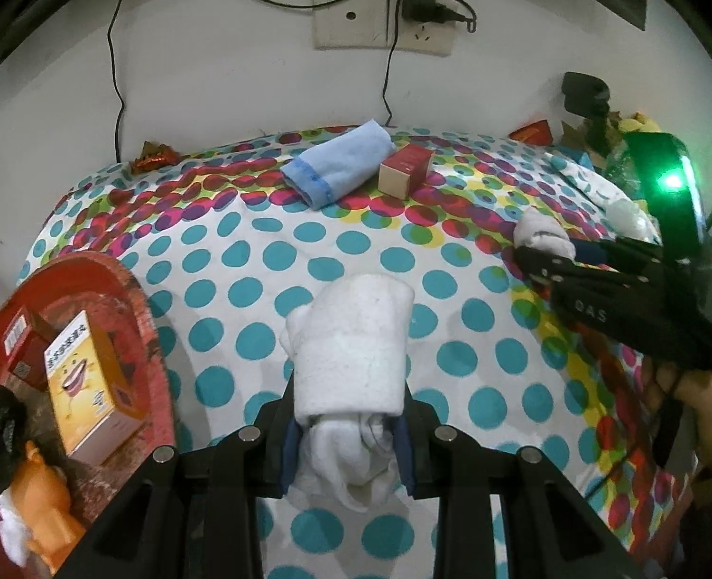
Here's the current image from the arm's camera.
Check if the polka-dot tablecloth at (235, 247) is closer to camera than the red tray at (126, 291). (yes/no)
no

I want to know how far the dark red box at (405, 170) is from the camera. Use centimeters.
That's 22.8 cm.

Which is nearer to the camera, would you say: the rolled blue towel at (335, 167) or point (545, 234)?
Going with point (545, 234).

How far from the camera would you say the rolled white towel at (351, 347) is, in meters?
Roughly 0.091 m from the viewpoint.

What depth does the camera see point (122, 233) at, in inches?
It's 8.8 in away.

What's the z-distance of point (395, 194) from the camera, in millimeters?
248 mm, roughly.

